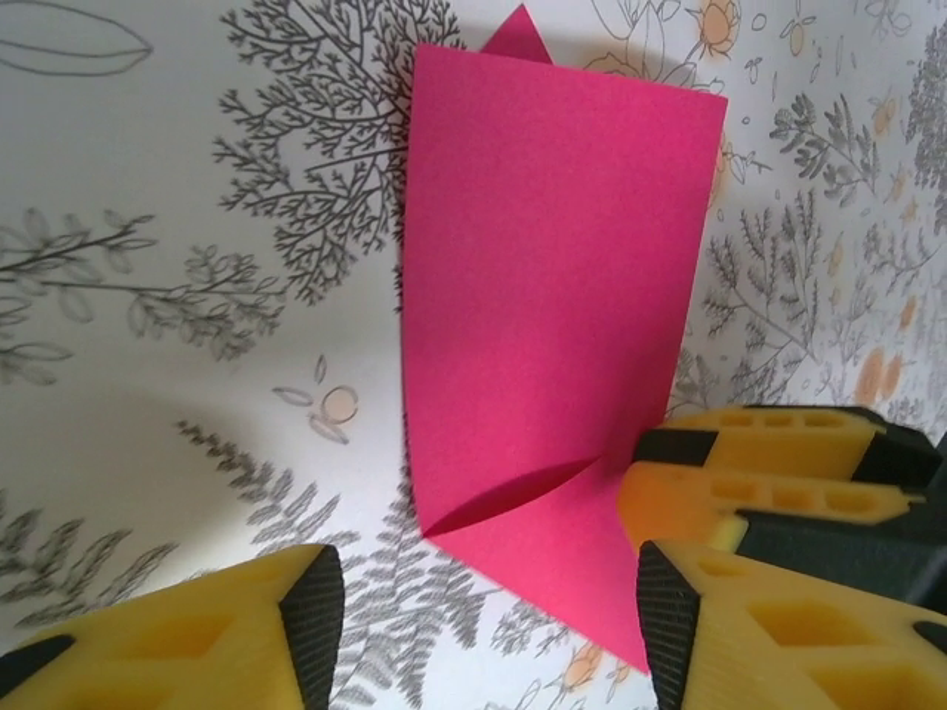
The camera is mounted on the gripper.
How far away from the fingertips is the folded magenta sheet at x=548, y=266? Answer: 6.8 cm.
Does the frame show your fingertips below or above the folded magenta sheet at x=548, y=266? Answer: Below.
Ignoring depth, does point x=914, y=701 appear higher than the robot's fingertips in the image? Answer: No.
